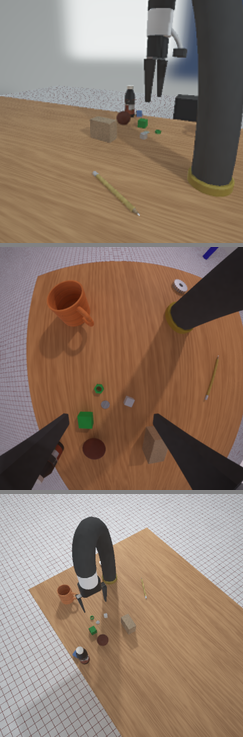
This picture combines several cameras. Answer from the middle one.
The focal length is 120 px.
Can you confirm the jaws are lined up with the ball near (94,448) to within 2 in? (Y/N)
N.
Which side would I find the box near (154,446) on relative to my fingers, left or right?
right
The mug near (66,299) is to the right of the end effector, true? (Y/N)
N.
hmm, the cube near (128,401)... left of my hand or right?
right
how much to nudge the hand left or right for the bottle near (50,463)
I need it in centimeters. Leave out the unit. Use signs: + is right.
-13.8
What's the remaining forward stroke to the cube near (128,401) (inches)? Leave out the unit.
4.3
